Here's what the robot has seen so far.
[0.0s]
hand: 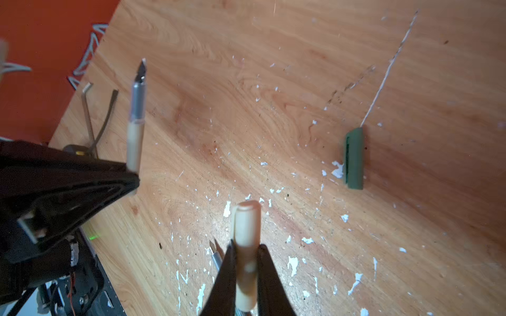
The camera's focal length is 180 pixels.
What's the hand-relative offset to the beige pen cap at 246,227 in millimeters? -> It's 1 mm right, 20 mm up and 1 mm back.
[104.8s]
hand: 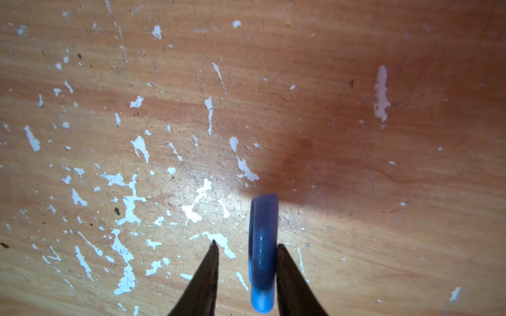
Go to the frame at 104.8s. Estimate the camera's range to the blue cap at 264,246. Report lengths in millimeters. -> Roughly 83 mm from the viewpoint.
